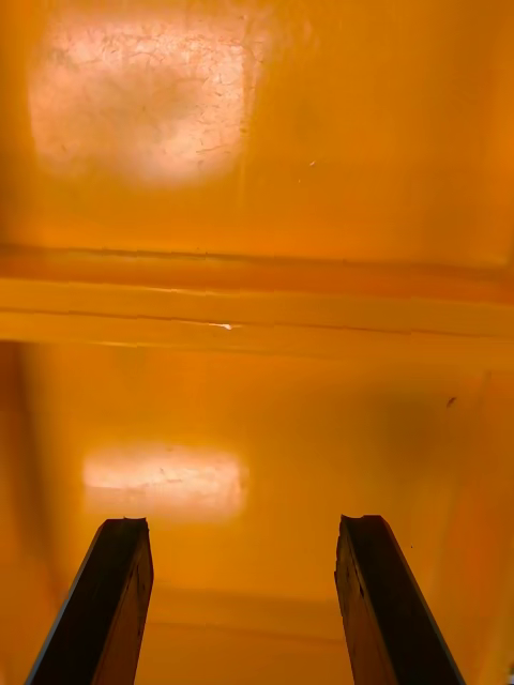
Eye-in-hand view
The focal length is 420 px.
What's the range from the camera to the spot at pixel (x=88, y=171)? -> Around 236mm
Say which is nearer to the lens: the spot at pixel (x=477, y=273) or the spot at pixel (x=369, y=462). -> The spot at pixel (x=477, y=273)
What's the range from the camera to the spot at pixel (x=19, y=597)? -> Around 312mm
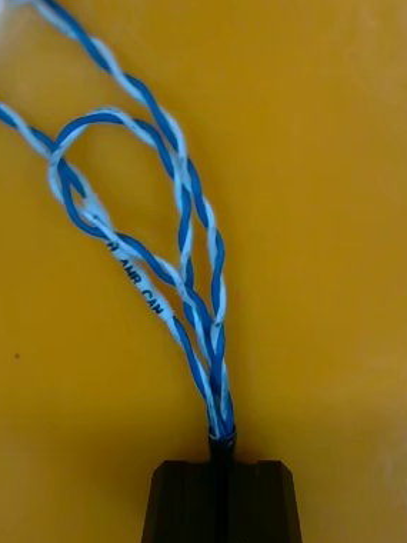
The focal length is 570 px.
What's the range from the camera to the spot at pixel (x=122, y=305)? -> Around 98mm
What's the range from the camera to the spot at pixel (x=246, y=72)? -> Around 84mm
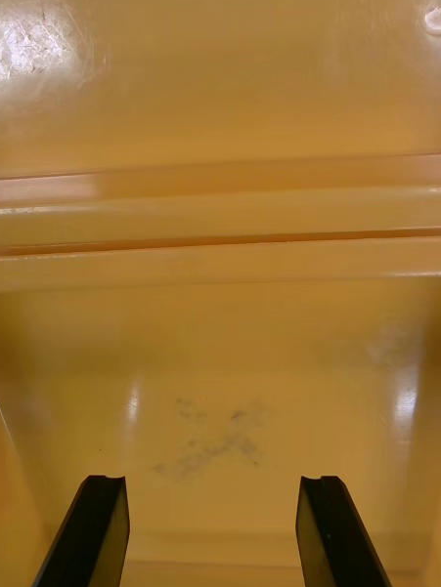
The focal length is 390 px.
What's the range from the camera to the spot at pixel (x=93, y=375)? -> Around 241mm
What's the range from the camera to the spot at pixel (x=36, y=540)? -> Around 298mm
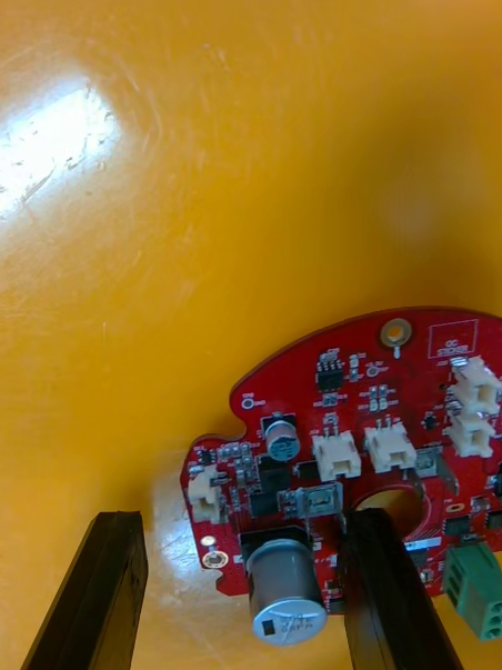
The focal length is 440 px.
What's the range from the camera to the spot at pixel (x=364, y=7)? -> Around 79mm
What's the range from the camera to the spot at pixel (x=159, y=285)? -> Around 92mm
